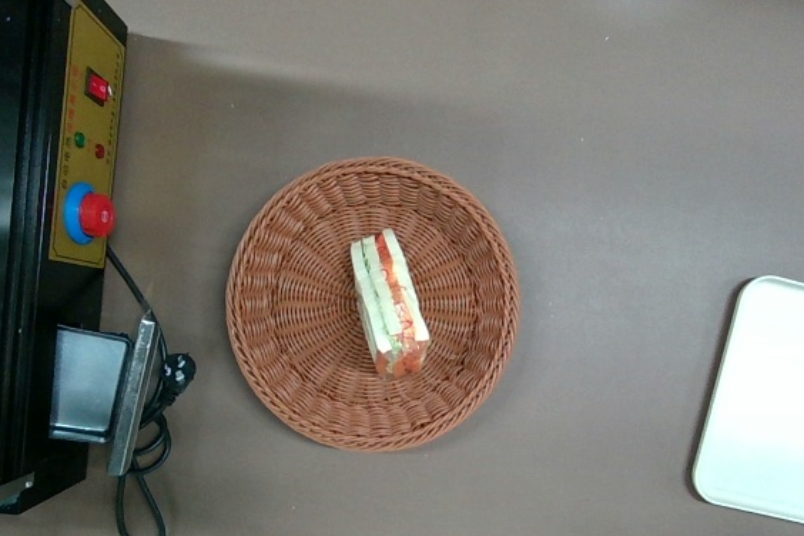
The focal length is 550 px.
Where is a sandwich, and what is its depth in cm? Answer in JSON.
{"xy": [397, 334], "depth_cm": 48.5}
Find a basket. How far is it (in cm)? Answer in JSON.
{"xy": [298, 344], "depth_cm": 58.6}
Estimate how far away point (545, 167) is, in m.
0.602
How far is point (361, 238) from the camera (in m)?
0.584
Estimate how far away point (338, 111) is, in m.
0.591
